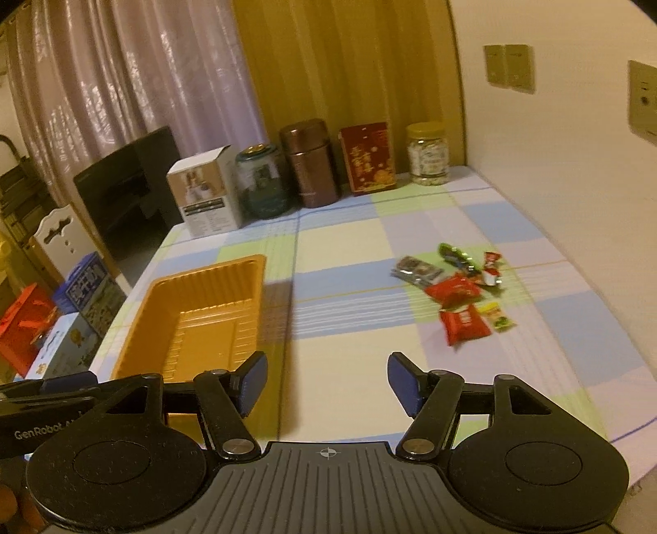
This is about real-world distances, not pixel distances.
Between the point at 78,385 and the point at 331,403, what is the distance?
253 mm

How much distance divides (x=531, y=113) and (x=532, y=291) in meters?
0.32

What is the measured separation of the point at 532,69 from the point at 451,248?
0.36 metres

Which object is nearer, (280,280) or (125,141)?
(280,280)

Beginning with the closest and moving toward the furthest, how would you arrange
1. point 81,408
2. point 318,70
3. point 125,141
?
point 81,408
point 318,70
point 125,141

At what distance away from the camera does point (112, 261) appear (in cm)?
107.2

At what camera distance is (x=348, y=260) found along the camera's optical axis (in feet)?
1.70

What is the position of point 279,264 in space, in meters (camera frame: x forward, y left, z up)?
(0.558, 0.085, 0.038)

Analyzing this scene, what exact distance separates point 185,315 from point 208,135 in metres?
1.32

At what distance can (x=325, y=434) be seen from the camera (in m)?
0.29

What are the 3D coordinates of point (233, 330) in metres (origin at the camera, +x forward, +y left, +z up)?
(0.445, 0.139, -0.066)

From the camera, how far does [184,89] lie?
1240 mm

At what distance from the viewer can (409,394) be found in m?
0.10

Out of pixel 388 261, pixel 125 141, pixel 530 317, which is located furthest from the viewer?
pixel 125 141

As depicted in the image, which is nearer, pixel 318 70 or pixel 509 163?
pixel 509 163

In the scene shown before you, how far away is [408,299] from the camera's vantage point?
419 millimetres

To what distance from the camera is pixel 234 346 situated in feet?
1.38

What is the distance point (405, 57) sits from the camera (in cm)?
56.5

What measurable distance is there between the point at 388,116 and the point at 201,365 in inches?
26.63

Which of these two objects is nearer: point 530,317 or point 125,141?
point 530,317

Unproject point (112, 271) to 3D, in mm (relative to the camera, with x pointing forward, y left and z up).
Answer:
(1015, 851, 56)

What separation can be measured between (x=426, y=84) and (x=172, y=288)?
72.1cm

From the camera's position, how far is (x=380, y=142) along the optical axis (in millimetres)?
620
